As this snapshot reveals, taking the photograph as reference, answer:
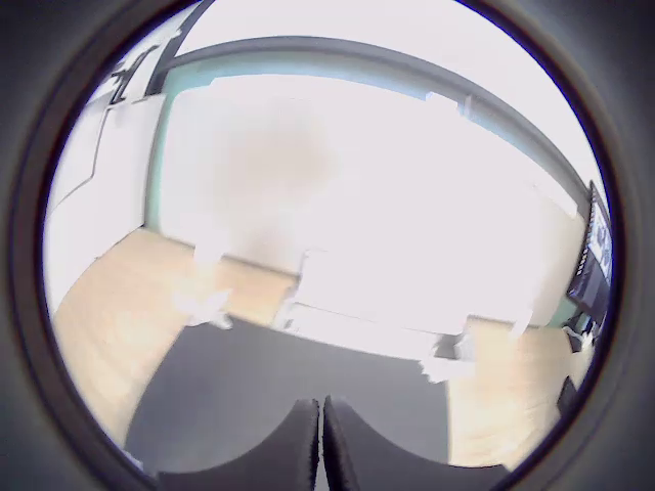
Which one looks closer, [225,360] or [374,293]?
[225,360]

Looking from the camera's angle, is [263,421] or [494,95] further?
[494,95]

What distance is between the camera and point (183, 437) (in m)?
0.19

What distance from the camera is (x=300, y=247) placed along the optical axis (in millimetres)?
475

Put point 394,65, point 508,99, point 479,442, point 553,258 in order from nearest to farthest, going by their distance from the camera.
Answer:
point 479,442 → point 508,99 → point 394,65 → point 553,258

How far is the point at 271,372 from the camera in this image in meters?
0.33

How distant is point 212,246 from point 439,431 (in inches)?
19.13

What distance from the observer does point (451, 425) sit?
0.28 metres

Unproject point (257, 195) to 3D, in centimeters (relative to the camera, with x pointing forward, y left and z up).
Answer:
(44.4, 11.6, 9.2)

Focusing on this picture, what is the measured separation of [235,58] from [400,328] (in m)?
0.60

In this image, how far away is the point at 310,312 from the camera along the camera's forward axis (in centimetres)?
48.9

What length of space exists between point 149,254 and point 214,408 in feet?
1.20

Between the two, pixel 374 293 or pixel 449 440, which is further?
pixel 374 293

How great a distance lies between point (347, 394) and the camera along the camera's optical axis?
1.047 ft

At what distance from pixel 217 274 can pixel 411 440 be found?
16.31 inches

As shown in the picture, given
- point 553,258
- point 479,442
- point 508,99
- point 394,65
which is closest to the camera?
point 479,442

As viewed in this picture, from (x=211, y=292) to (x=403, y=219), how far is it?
0.32 m

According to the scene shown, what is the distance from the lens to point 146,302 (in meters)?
0.36

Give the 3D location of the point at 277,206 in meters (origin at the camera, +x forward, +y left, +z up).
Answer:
(0.448, 0.082, 0.074)

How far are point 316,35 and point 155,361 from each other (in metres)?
0.51

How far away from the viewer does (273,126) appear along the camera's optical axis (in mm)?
388

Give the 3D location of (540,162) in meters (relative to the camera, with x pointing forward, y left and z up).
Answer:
(0.355, -0.415, 0.181)

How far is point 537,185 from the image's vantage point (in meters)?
0.35
